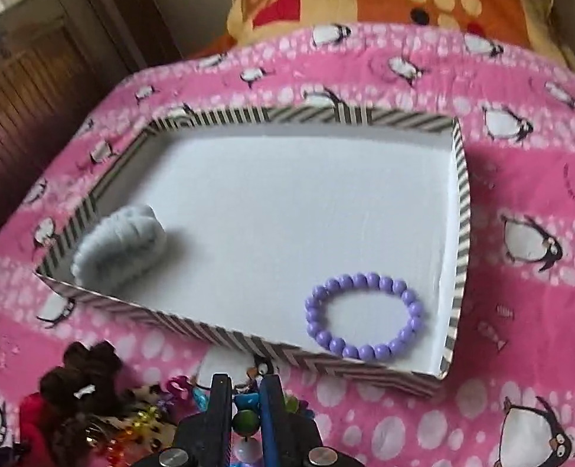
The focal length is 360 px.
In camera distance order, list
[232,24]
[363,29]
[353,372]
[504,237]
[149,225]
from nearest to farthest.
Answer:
[353,372] < [504,237] < [149,225] < [363,29] < [232,24]

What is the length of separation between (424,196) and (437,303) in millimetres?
96

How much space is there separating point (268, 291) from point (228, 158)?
16.9cm

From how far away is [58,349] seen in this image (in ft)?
0.818

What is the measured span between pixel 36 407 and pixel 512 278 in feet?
1.096

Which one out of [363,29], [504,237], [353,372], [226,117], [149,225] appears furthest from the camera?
[363,29]

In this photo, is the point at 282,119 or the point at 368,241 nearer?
the point at 368,241

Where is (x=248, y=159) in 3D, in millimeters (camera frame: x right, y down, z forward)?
(-37, -73, 351)

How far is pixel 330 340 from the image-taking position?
207 millimetres

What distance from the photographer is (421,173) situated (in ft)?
0.958

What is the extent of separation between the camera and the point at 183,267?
27.6 cm

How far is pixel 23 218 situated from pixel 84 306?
0.230 meters

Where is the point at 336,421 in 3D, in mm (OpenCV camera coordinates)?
(30, 101, 180)

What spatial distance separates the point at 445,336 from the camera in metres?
0.191

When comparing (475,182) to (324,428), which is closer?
(324,428)

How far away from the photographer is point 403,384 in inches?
6.62

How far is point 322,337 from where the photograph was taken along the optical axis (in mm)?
208

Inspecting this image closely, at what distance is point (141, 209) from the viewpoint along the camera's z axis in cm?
28.3

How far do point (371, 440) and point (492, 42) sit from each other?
461 mm

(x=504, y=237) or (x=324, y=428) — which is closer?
(x=324, y=428)

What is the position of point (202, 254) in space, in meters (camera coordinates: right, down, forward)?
(-0.067, 0.016, 0.281)

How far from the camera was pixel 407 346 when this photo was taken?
0.198 meters

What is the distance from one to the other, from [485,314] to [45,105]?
76.2 cm
